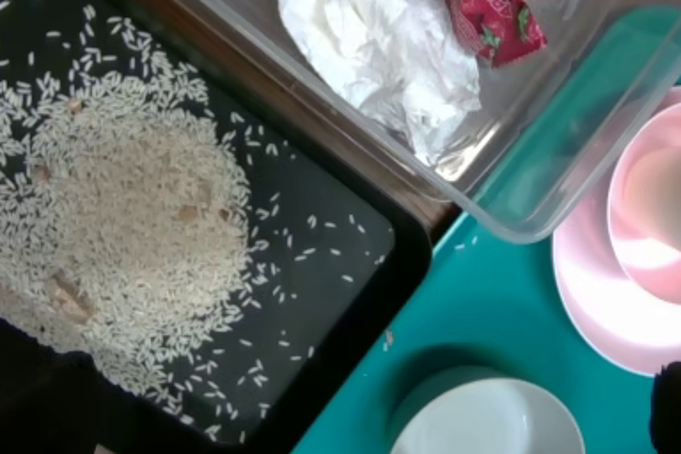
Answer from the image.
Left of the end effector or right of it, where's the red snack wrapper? right
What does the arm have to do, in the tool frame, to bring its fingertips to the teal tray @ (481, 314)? right 64 mm, down 162 mm, forward 216 mm
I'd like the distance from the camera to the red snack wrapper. 289 mm
